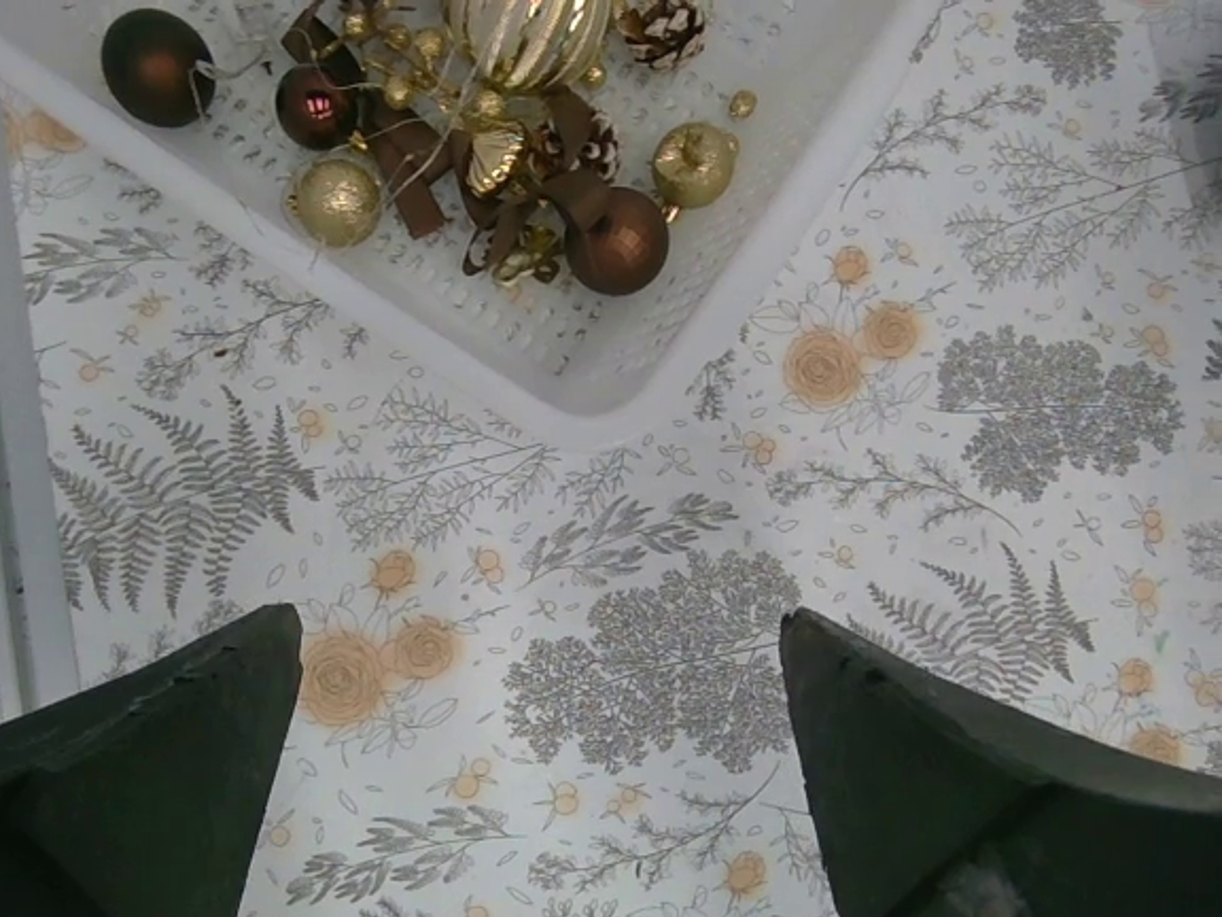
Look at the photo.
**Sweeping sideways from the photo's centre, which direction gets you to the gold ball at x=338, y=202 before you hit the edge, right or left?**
left

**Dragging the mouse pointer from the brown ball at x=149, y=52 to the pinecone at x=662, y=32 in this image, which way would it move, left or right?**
right

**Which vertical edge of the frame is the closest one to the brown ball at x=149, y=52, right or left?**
left

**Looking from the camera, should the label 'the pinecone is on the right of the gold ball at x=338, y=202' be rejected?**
no

